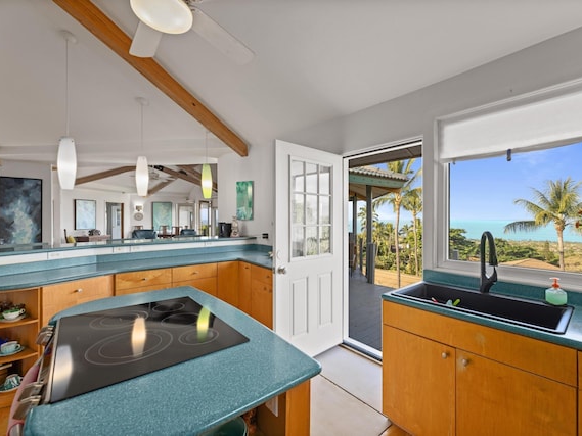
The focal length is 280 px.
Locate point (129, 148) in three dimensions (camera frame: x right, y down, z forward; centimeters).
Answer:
(-261, -113, 457)

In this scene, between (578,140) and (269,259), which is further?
(269,259)

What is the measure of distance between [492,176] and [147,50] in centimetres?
260

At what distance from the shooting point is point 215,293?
312cm

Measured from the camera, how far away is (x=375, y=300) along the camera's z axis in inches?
165

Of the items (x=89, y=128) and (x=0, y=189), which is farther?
(x=0, y=189)

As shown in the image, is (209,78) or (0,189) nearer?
(209,78)

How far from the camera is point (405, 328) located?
1637 mm

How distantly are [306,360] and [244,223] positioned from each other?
135 inches

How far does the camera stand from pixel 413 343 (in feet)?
5.24

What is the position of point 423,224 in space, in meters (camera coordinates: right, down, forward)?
(1.06, 0.05, 2.15)

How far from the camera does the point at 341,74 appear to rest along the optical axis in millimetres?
2267

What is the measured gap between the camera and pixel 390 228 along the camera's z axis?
7.65 m

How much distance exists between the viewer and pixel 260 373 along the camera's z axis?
2.57ft

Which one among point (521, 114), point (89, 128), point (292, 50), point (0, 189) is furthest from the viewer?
point (0, 189)

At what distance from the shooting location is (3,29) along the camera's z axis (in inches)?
101

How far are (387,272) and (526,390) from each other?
255 inches

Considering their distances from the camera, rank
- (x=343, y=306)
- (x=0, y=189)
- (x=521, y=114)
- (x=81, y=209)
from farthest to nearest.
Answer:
(x=81, y=209), (x=0, y=189), (x=343, y=306), (x=521, y=114)

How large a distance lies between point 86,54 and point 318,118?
2488 millimetres

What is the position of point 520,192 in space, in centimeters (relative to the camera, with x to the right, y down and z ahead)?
(152, -17, 177)

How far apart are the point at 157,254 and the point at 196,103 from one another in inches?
75.4

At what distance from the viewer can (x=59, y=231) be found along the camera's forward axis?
7.13 meters

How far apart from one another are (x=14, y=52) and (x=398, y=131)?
3.78 metres
